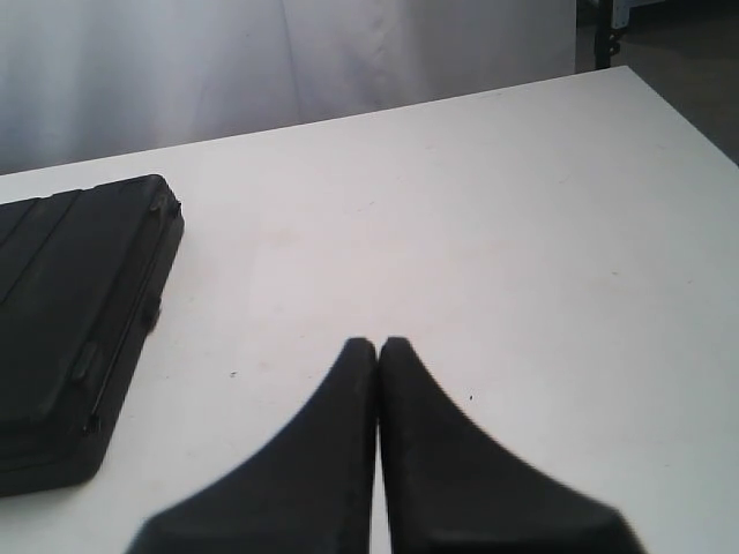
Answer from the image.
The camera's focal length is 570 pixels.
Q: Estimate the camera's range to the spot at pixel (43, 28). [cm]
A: 76.7 centimeters from the camera.
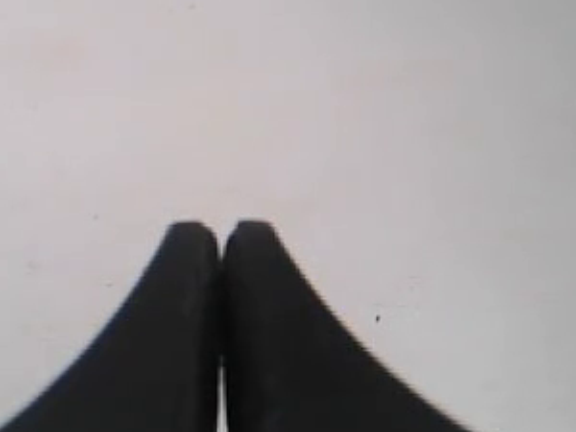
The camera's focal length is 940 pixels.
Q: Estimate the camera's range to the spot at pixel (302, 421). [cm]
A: 7.5 centimeters from the camera.
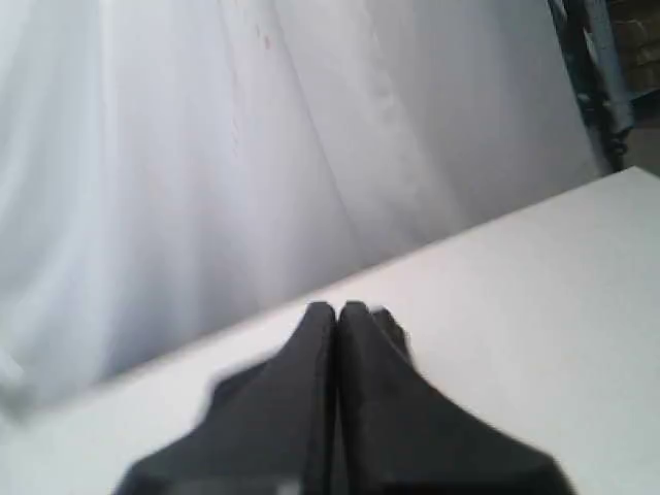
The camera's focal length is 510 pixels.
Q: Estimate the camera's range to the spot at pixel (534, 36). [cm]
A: 85.2 centimeters from the camera.
